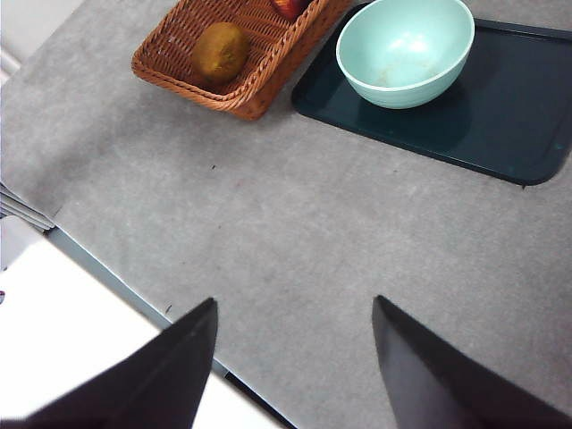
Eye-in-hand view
In the left-right direction, the tray at [501, 124] is displaced from the claw by 0.182 m to the right.
The lateral correction needed for the wicker basket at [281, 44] is to the left.
To line the gripper up with the bowl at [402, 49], it needs to move 0.113 m to the right.
The z-distance from the camera to the tray at [501, 124] is 0.353 m.
